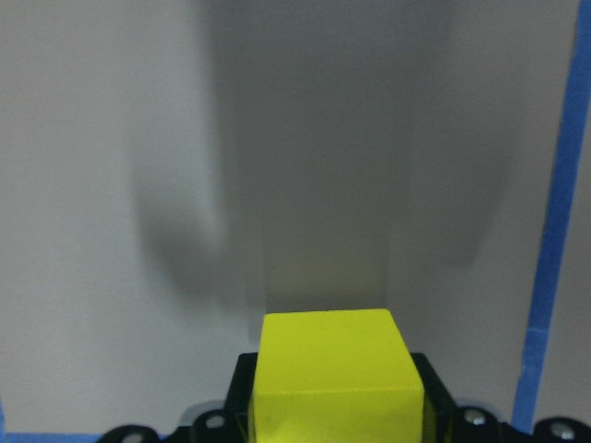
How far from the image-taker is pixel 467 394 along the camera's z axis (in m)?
0.212

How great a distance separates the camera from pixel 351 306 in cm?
20.1

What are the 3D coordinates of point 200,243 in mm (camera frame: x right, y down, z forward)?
(-44, 9, 195)

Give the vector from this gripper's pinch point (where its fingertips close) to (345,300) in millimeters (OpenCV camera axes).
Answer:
(10, -21, 40)

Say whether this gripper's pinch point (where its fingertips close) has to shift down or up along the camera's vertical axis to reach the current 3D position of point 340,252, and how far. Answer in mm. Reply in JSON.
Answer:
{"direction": "up", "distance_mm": 44}

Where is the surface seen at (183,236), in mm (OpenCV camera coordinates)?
(-52, 6, 195)

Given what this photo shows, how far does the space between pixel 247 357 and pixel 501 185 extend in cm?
12.9

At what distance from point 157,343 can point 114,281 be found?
0.122 ft

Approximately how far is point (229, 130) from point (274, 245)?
55 mm

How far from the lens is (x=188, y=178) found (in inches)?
7.42

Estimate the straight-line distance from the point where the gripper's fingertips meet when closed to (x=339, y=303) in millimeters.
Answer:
46

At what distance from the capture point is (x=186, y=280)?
0.200 meters

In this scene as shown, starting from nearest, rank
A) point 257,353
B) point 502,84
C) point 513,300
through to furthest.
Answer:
point 257,353
point 502,84
point 513,300

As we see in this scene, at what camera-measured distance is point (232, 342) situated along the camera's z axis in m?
0.209

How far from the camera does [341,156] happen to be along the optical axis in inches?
7.27

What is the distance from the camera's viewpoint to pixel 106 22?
175 millimetres

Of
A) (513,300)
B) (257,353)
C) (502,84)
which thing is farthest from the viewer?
(513,300)

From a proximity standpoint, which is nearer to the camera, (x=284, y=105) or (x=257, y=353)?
(x=257, y=353)

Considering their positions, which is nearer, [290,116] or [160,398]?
[290,116]

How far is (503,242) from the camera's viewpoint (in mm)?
192

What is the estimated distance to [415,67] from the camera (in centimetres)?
17.5

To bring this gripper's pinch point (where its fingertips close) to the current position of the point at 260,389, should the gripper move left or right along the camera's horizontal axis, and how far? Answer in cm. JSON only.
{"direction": "left", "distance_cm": 2.4}

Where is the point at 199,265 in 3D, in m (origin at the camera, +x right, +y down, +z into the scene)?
(-0.045, 0.019, 0.198)

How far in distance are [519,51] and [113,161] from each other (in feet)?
0.580

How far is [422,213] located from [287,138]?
6.8 cm

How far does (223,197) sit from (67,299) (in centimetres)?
9.1

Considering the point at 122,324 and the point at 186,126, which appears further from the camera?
the point at 122,324
